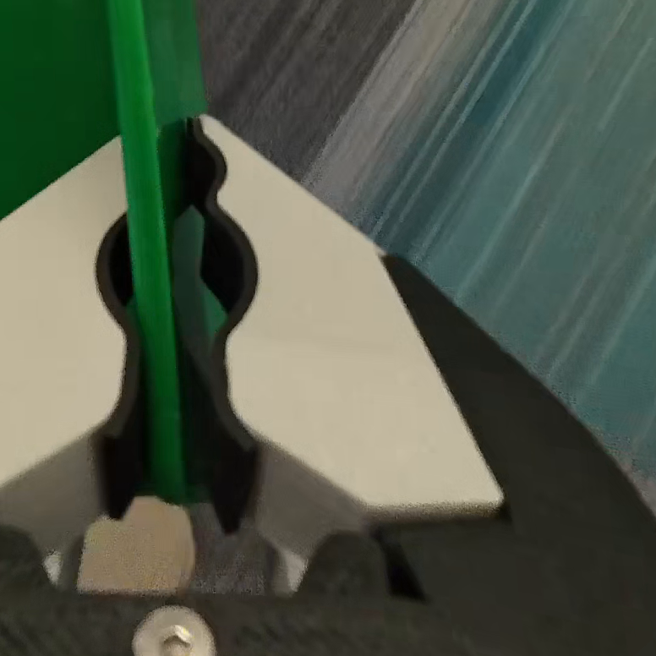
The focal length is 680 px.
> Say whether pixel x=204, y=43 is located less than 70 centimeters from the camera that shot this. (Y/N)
N
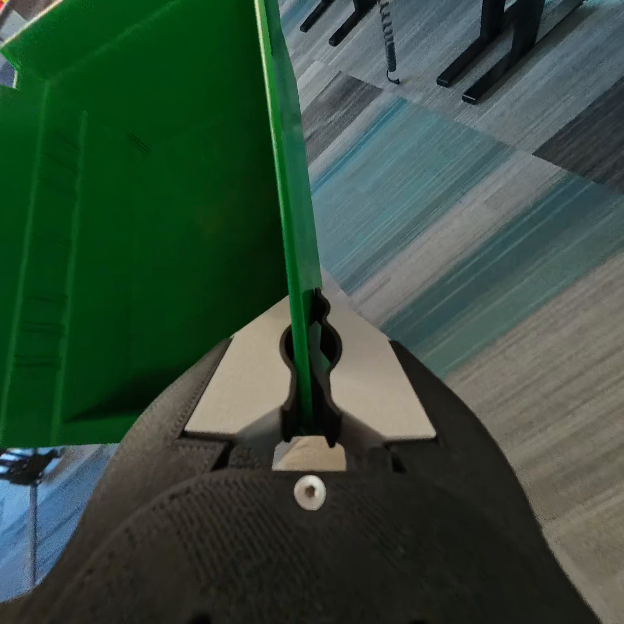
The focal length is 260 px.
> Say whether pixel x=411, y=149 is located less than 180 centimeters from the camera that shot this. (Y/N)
Y
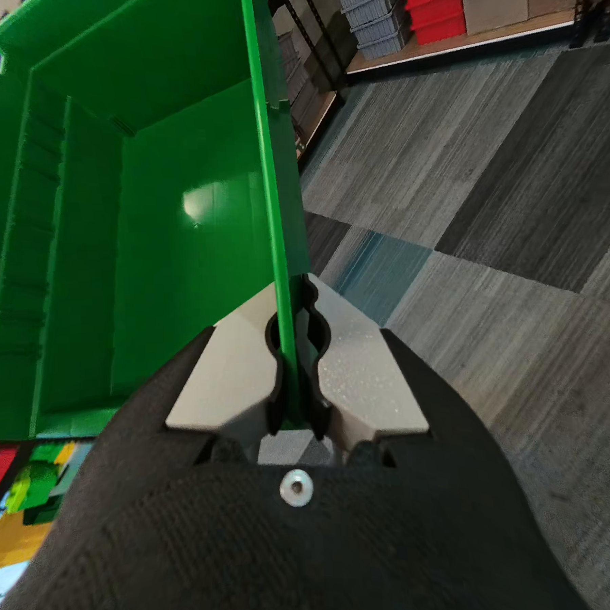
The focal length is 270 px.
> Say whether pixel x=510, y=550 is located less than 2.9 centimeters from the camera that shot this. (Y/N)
N
